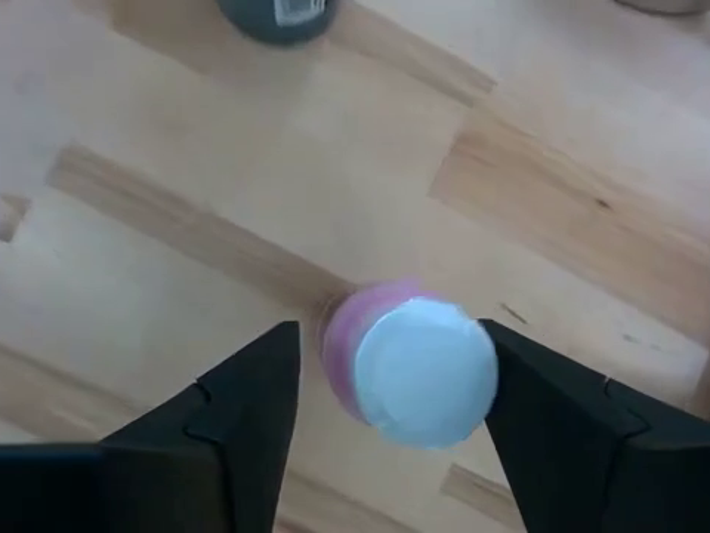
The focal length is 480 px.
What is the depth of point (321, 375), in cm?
18.1
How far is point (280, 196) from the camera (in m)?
0.183
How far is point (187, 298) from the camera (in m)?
0.177
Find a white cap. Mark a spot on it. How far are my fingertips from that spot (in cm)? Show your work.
Where the fingertips would meet: at (397, 347), depth ≈ 10.9 cm
White cap: at (423, 361), depth ≈ 8.4 cm
Forward = object depth − fingertip depth = 8.4 − 10.9 = -2.5 cm
Right of the fingertips ≈ 0.2 cm
Down from the fingertips ≈ -0.2 cm
Straight-line distance = √(forward² + right² + down²) = √((-2.5)² + 0.2² + (-0.2)²) = 2.5 cm
